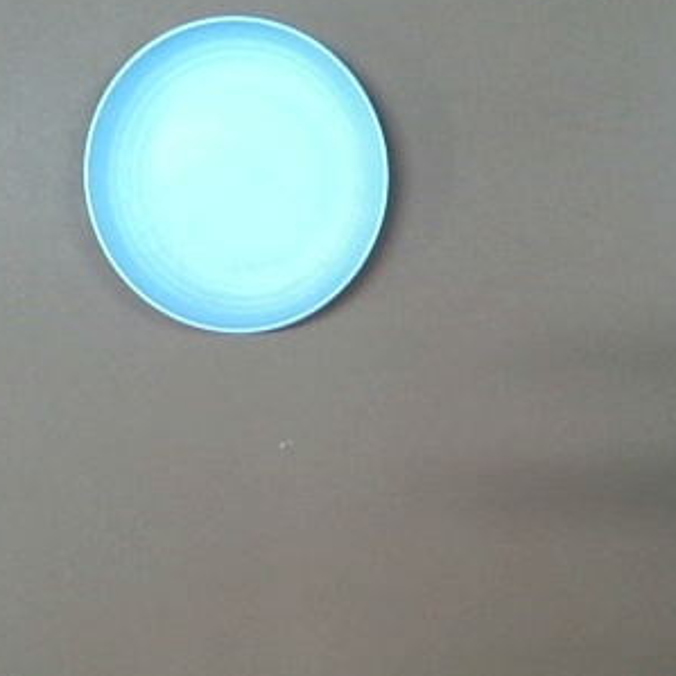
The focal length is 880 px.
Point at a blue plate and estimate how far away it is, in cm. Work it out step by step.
Location: (234, 143)
Edges: (237, 16), (237, 331)
Size in pixels = 331 − 16 = 315 px
Actual size ≈ 19.9 cm
Distance from the camera = focal length × actual size / size in pixels = 880 × 19.9 / 315 = 55.6 cm
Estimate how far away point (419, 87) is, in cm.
56.7
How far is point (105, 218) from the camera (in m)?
0.577
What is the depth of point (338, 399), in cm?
61.2
